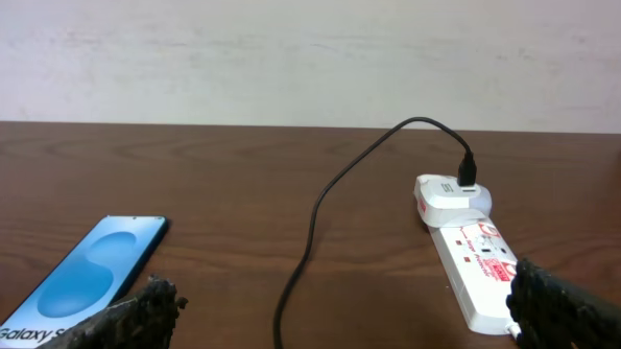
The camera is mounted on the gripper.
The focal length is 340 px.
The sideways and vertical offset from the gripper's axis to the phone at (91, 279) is 21 cm left and 13 cm down.
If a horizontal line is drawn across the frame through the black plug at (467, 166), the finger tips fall below it.
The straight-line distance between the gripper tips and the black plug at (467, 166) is 28 cm.
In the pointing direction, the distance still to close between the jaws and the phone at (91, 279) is 16 cm.
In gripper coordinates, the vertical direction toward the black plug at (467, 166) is down.
